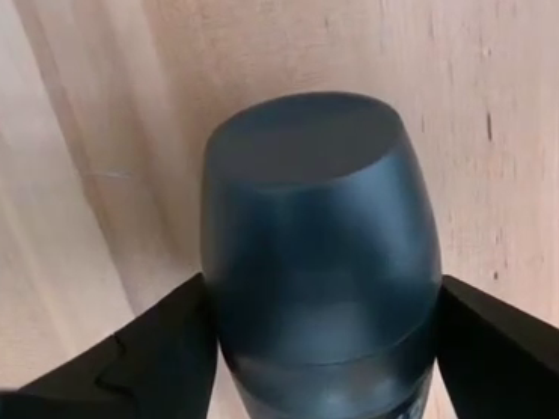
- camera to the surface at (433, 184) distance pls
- about 11.7 centimeters
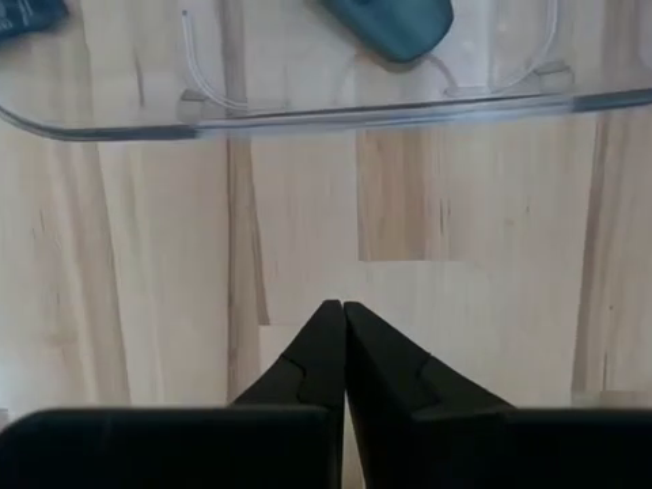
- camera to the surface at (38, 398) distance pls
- about 21.7 centimeters
